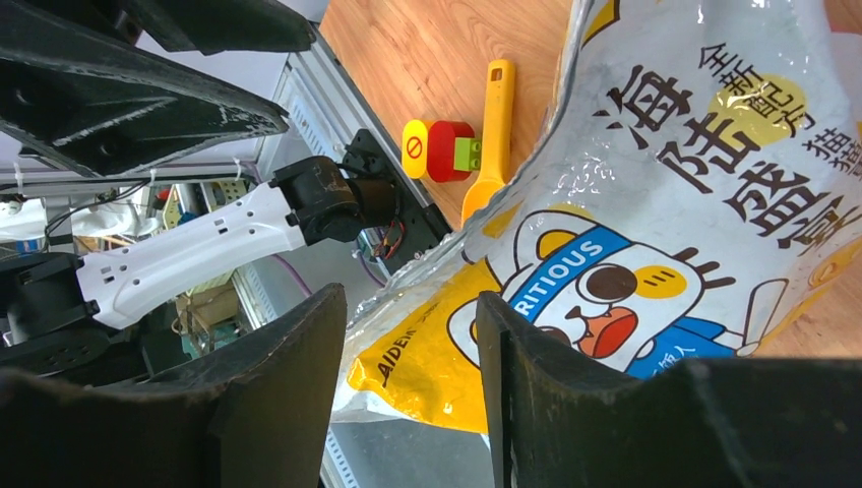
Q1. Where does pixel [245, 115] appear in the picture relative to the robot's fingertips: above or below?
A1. Above.

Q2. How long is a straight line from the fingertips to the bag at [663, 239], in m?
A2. 0.106 m.

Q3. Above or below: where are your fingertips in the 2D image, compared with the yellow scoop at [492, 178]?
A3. Below.

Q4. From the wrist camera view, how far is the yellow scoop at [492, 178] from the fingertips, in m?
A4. 0.269 m.

